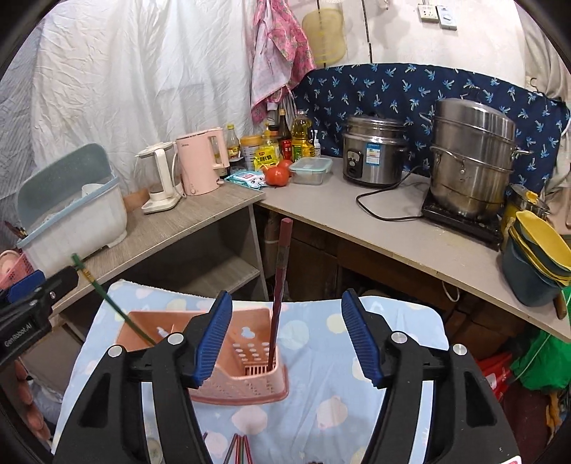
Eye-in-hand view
| lens-to-spot at pixel x=99, y=200 distance (cm) | 42.2 |
| camera depth of the dotted cloth @ x=321, y=400 (cm) | 24.2 |
| the spot at pixel x=460, y=300 or the spot at pixel x=147, y=112 farther away | spot at pixel x=147, y=112 |
| the spot at pixel x=259, y=341 distance from lens (cm) | 25.0 |
| direct distance the spot at pixel x=286, y=59–the spot at pixel x=256, y=260 (cm) | 100.7 |
| the spot at pixel x=256, y=260 camera distance (cm) | 90.6 |
| the spot at pixel x=421, y=95 range from camera (cm) | 64.6 |
